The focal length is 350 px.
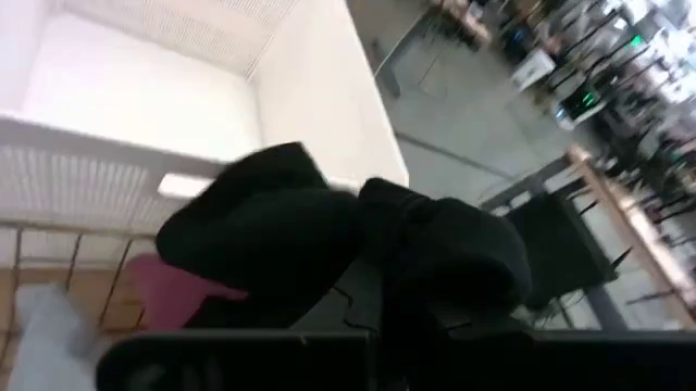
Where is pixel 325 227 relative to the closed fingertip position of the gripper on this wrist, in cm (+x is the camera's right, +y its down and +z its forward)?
(-1.8, -0.8, 1.6)

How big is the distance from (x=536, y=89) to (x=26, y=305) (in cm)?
561.4

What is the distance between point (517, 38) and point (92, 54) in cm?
553.5

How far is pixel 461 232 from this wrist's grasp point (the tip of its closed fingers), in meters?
0.03

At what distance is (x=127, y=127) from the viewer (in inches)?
16.22

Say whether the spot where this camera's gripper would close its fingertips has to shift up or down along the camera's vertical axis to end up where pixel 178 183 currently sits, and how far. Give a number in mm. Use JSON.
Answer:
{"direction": "up", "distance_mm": 27}

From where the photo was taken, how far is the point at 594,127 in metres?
4.41

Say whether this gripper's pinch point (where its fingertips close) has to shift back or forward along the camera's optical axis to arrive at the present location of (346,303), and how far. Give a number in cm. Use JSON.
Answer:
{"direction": "back", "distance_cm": 4.2}

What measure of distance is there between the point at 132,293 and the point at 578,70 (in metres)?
5.50

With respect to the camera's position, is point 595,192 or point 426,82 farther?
point 426,82

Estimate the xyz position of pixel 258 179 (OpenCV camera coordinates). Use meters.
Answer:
(-0.040, -0.008, 0.157)

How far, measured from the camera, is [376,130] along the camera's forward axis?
0.34 meters

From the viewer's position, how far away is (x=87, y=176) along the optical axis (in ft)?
0.63

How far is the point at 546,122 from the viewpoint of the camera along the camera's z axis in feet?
16.86

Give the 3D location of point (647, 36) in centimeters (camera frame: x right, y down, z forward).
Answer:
(345.4, -185.9, 402.0)

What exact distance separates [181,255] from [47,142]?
3.72 inches

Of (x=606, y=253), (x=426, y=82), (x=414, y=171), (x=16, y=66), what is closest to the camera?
(x=16, y=66)

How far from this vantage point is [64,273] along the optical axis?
0.859 feet

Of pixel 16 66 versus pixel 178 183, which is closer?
pixel 178 183

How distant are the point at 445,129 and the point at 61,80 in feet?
10.59

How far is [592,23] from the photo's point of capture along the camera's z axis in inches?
170.58

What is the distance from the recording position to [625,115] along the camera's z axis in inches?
164.12

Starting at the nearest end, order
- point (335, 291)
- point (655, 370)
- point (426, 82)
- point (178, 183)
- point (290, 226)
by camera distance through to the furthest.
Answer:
1. point (655, 370)
2. point (335, 291)
3. point (290, 226)
4. point (178, 183)
5. point (426, 82)

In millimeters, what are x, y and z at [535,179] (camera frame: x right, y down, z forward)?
(1328, -125, 2479)

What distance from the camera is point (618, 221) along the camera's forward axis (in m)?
2.09

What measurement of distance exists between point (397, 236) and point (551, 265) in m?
2.27

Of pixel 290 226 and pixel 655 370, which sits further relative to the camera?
pixel 290 226
